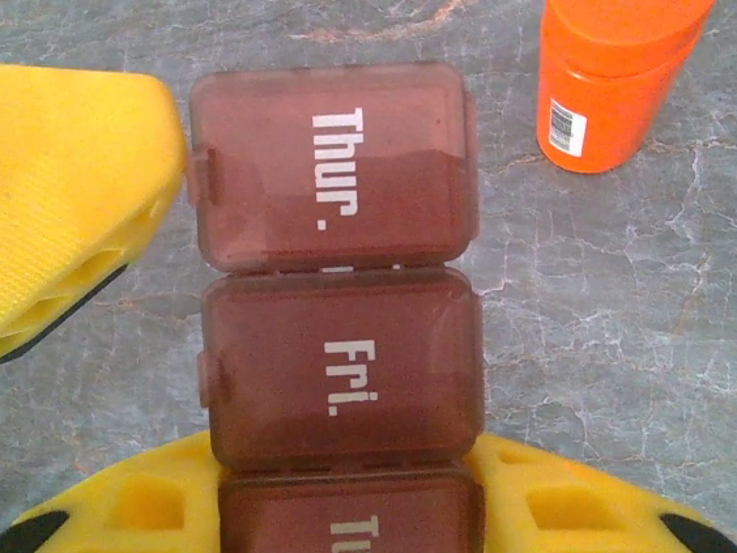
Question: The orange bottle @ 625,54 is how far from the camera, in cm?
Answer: The depth of the orange bottle @ 625,54 is 16.0 cm.

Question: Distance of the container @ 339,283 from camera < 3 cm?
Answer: No.

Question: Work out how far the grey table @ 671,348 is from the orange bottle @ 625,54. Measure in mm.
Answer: The grey table @ 671,348 and the orange bottle @ 625,54 are 137 mm apart.

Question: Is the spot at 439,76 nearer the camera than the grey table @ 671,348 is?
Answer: Yes.

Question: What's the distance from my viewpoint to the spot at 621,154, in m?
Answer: The distance between the lens and the spot at 621,154 is 0.238 m.

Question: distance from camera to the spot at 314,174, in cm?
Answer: The range from the camera to the spot at 314,174 is 7.0 cm.

